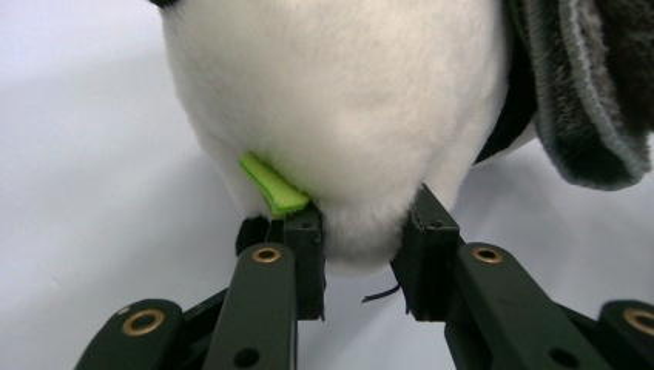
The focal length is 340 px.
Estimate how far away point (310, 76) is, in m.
0.088
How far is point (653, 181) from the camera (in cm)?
32.0
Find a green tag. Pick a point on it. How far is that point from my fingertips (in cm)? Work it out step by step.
Where the fingertips would meet: pixel (355, 207), depth ≈ 11.4 cm
Green tag: pixel (272, 187), depth ≈ 8.7 cm
Forward = object depth − fingertip depth = 8.7 − 11.4 = -2.7 cm
Right of the fingertips ≈ -2.4 cm
Down from the fingertips ≈ -0.7 cm
Straight-line distance = √(forward² + right² + down²) = √((-2.7)² + (-2.4)² + (-0.7)²) = 3.7 cm
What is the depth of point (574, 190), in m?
0.267
